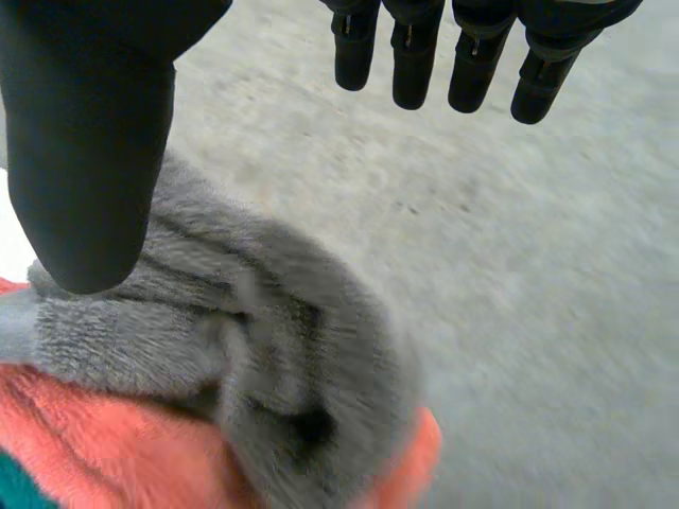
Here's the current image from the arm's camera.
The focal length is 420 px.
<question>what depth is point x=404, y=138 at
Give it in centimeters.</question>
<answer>about 59.9 cm</answer>
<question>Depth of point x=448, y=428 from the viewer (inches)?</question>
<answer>about 26.3 in</answer>
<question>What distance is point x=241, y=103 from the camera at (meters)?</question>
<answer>about 0.616 m</answer>
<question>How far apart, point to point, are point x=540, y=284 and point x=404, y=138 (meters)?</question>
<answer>about 0.293 m</answer>
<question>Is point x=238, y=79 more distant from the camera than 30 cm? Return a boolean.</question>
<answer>true</answer>
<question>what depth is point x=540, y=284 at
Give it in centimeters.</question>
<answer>about 61.3 cm</answer>
